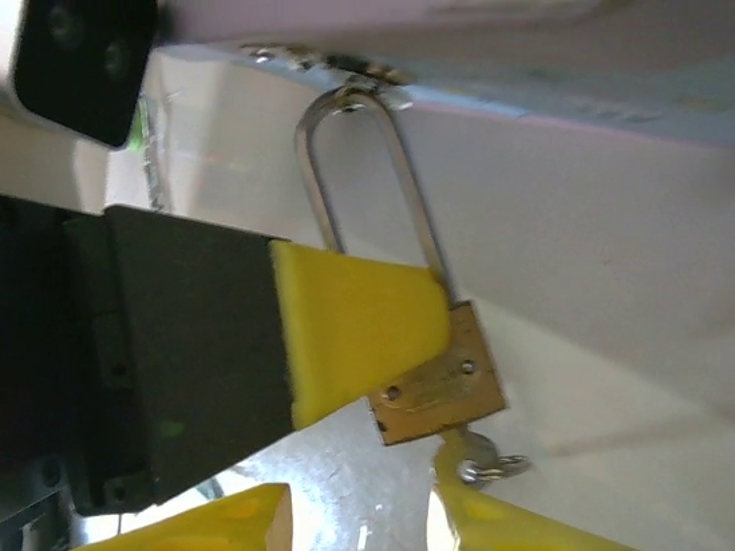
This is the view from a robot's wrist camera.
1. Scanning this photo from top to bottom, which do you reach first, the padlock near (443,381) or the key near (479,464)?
the padlock
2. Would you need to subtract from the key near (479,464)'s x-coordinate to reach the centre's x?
yes
